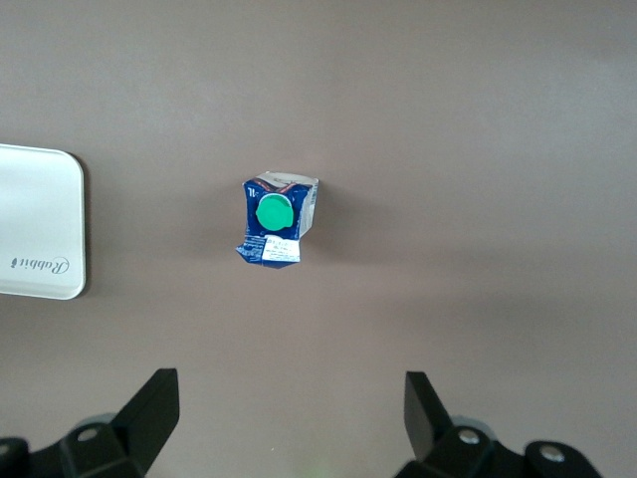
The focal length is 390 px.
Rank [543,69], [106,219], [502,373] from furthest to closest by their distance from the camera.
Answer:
1. [502,373]
2. [106,219]
3. [543,69]

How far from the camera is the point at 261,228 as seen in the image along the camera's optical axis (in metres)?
0.37

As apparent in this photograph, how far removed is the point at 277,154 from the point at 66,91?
0.30 metres

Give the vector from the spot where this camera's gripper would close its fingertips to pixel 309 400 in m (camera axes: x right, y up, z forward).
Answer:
(-0.008, -0.195, 0.448)

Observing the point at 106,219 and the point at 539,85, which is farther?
the point at 106,219

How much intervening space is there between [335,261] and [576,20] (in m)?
0.45

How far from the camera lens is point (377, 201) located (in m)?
0.54

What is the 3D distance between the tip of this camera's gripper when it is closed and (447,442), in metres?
0.08

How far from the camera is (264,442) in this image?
2.065 feet

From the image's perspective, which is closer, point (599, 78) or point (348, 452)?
point (599, 78)

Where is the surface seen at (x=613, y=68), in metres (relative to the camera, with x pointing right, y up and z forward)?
(0.385, 0.227, 0.502)

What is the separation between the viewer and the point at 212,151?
53.5 cm

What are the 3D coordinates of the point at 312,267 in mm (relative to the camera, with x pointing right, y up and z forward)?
(-13, -39, 566)

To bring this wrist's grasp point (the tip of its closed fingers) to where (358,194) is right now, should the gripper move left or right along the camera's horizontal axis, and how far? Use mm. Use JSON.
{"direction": "right", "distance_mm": 64}

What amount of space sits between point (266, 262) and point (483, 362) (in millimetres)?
413

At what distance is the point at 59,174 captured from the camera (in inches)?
21.20

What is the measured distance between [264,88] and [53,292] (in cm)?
43.5

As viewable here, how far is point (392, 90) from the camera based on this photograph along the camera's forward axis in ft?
1.69

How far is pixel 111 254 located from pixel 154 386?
19.91 inches

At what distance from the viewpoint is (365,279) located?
1.864 ft

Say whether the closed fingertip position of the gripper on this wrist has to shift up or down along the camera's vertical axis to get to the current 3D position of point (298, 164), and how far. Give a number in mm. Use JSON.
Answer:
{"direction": "up", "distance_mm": 165}

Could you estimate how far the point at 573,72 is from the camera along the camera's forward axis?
50.4 cm

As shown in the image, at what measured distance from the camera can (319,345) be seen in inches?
23.29

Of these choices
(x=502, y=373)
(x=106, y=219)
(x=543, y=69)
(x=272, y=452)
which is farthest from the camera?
(x=272, y=452)

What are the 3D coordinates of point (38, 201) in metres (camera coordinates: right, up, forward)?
(-0.406, 0.056, 0.548)

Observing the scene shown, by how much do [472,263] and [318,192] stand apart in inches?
9.65
